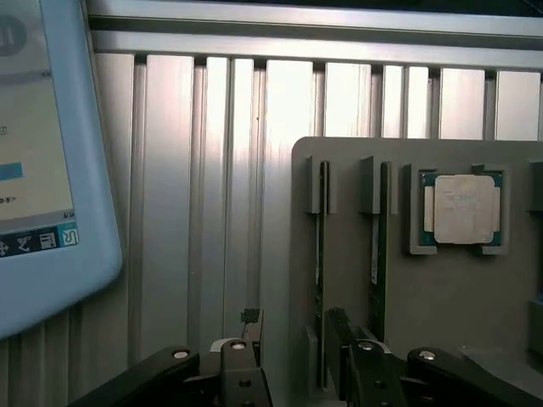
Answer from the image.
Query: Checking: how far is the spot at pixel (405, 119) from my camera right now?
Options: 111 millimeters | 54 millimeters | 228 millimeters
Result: 228 millimeters
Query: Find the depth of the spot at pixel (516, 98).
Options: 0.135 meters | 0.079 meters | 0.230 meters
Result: 0.230 meters
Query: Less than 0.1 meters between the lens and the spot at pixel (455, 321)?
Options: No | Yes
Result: No
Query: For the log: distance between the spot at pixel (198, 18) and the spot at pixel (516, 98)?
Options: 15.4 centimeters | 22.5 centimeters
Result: 22.5 centimeters
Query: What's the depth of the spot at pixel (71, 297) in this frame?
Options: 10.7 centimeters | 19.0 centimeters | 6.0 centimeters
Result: 19.0 centimeters
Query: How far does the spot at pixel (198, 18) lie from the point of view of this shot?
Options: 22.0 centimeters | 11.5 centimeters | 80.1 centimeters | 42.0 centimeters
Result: 22.0 centimeters
